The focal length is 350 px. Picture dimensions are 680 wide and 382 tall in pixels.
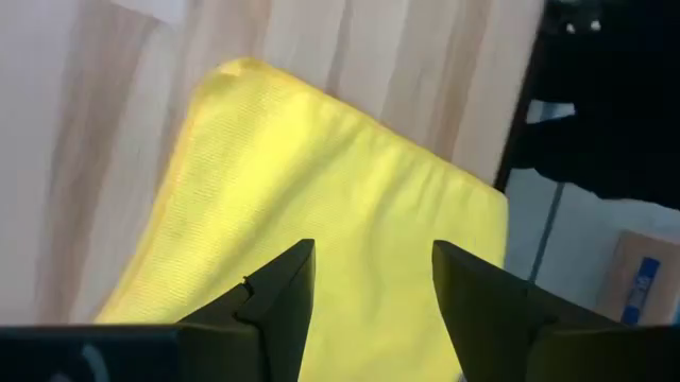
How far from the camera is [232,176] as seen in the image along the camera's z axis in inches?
7.74

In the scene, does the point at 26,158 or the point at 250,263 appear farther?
the point at 250,263

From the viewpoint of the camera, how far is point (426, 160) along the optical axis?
0.272 m

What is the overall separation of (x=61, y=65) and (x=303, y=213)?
0.143m

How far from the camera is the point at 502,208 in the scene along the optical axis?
1.067ft

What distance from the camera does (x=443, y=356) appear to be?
327 mm

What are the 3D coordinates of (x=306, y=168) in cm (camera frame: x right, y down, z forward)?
(-2.3, -1.6, 21.7)

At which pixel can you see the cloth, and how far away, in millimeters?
[318,202], 229 millimeters

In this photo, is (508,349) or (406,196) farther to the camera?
(406,196)

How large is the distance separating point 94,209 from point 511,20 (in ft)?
1.072

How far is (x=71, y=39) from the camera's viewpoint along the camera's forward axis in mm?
154

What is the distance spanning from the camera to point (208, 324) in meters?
0.058

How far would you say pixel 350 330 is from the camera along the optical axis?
27.5 cm

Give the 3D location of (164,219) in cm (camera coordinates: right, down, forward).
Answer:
(-9.8, 1.4, 18.8)

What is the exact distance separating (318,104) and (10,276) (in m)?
0.180

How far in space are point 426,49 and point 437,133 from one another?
6.3 centimetres

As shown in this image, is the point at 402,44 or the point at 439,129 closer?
the point at 402,44

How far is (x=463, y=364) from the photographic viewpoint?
0.280 feet
